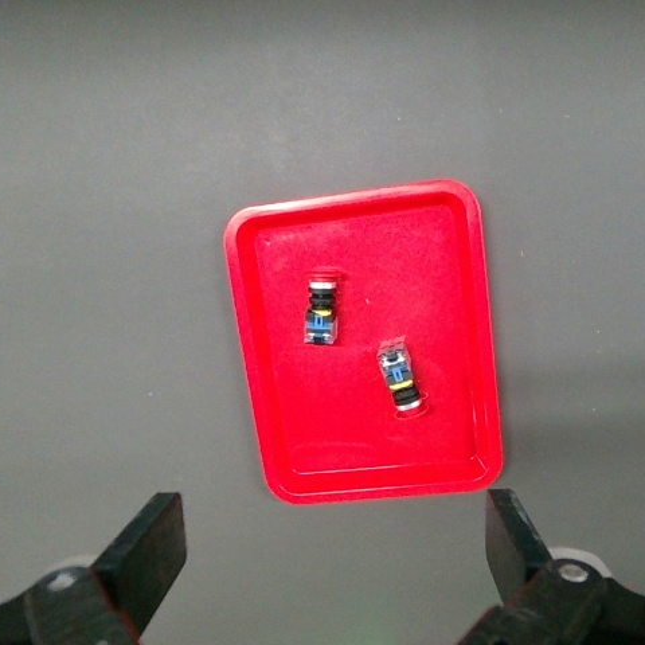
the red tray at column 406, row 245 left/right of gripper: Right.
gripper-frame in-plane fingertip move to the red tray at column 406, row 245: Right 5 cm / up 12 cm.
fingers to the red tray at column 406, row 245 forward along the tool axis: 40 cm.
